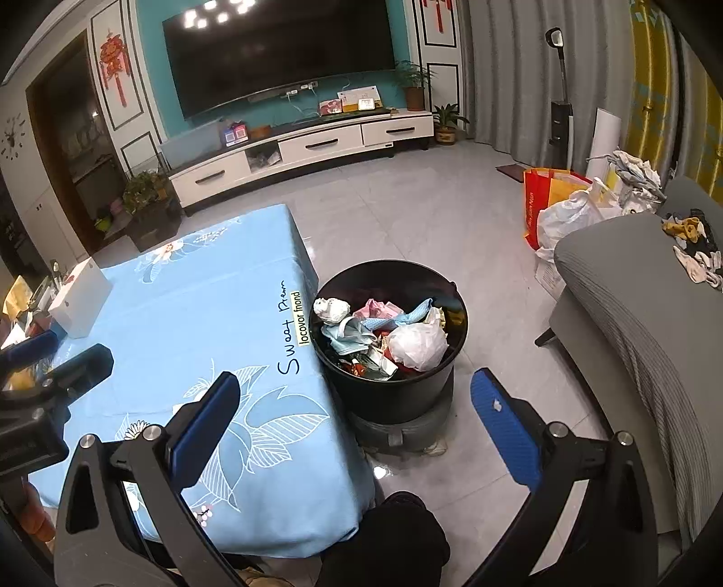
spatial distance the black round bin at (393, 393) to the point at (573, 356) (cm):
58.7
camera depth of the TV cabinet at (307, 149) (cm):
174.3
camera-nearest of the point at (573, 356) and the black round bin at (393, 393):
black round bin at (393, 393)
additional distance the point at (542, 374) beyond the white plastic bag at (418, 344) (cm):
33.8
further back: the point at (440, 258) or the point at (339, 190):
point at (339, 190)
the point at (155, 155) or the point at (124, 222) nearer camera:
point at (155, 155)
